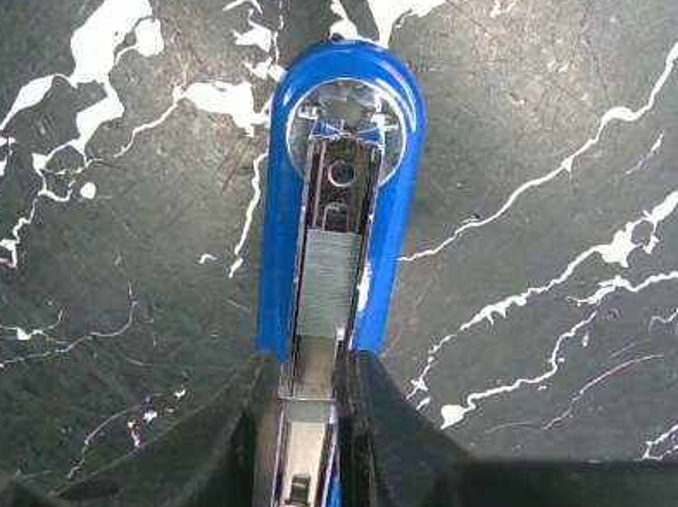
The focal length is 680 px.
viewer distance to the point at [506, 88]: 167 millimeters
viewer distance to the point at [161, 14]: 162 millimeters
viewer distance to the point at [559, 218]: 180 millimeters
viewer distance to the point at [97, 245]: 186 millimeters
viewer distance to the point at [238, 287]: 190 millimeters
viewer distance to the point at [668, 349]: 196 millimeters
